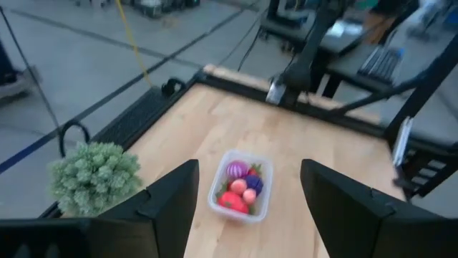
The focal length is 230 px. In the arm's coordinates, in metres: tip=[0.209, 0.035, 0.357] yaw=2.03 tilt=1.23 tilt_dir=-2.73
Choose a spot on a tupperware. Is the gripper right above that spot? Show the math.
Tupperware: at (240, 185)
Spot straight below the gripper: below the picture
Gap right in the picture ≈ 0.055 m
Gap up in the picture ≈ 0.237 m
Picture right, in the arm's axes = (cos(yaw), sin(yaw)) = (cos(2.03), sin(2.03)) = (-0.443, 0.896)
Picture up, in the arm's axes = (-sin(yaw), cos(yaw)) = (-0.896, -0.443)
Move = gap right × picture right + gap up × picture up = 0.055 × (-0.443, 0.896) + 0.237 × (-0.896, -0.443) = (-0.237, -0.056) m
Goal = tip + move = (0.209, 0.035) + (-0.237, -0.056) = (-0.028, -0.021) m
Length of the move = √((-0.237)² + (-0.056)²) = 0.244 m
Lined up (within 0.02 m)? 0.244 ≥ 0.02, so no
